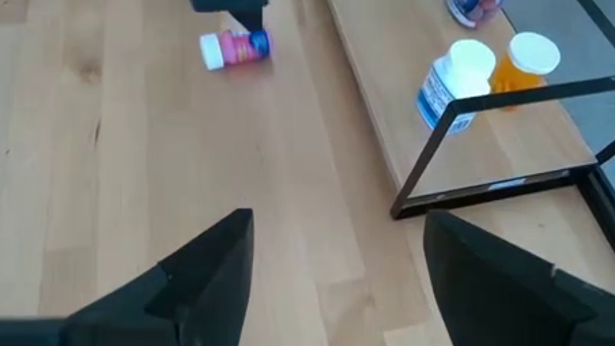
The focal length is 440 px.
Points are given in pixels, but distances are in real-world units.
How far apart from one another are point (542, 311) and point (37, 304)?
41.5cm

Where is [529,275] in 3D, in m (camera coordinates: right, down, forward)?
(0.035, 0.016, 0.071)

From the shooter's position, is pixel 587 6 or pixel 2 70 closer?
pixel 2 70

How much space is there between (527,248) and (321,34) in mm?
335

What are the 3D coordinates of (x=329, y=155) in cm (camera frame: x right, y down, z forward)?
(2.3, -1.8, 46.6)

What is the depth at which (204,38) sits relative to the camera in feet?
1.62

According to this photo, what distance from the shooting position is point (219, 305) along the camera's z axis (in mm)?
75

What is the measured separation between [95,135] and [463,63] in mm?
370

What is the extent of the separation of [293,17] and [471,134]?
273 mm

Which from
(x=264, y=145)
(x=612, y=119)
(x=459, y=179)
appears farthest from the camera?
(x=612, y=119)

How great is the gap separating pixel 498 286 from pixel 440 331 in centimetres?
34.7

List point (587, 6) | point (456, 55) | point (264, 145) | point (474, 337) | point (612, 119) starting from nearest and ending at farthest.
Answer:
point (474, 337), point (456, 55), point (264, 145), point (612, 119), point (587, 6)

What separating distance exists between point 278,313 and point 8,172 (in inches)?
11.89

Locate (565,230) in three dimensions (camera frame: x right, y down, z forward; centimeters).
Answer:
(25.6, 5.7, 44.4)

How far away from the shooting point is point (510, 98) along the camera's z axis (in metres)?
0.28

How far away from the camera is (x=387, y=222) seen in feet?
1.43

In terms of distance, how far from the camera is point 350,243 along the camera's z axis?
0.42 m

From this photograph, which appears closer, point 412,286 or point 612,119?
point 412,286

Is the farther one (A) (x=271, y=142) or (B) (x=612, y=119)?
(B) (x=612, y=119)

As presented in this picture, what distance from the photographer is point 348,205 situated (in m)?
0.44

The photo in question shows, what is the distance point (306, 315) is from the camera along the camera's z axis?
1.270ft

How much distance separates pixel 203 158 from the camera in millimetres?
453

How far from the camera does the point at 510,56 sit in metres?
0.41
